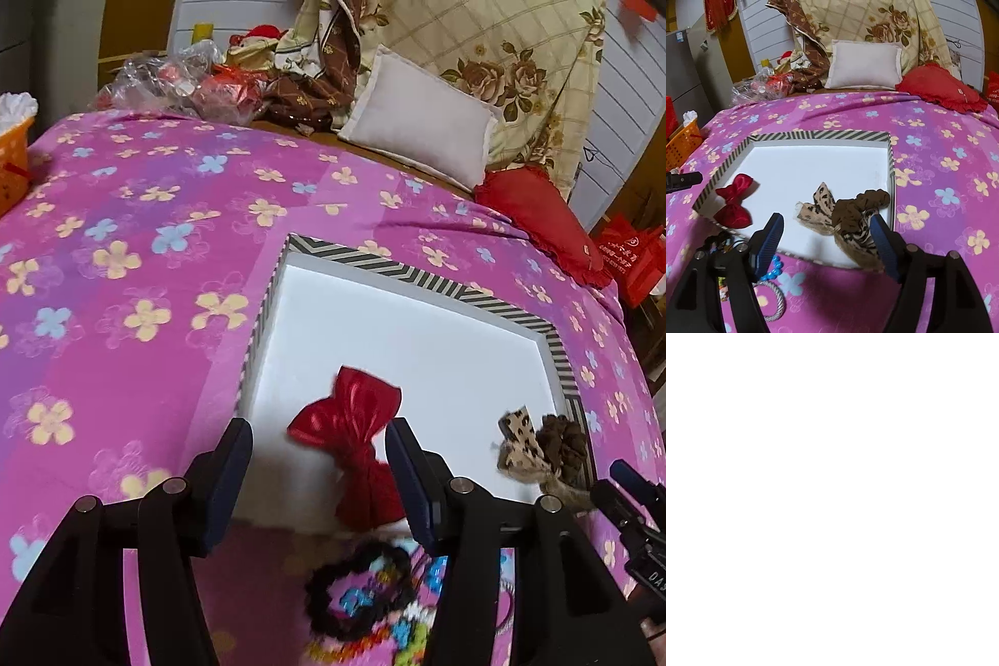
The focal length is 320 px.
* **the leopard-print bow @ (519, 446) → the black scrunchie @ (356, 589) length:** 17.0 cm
* **camera-to-point (283, 266) distance:** 26.1 cm
* **measured depth of the shallow white tray @ (371, 262):** 28.0 cm
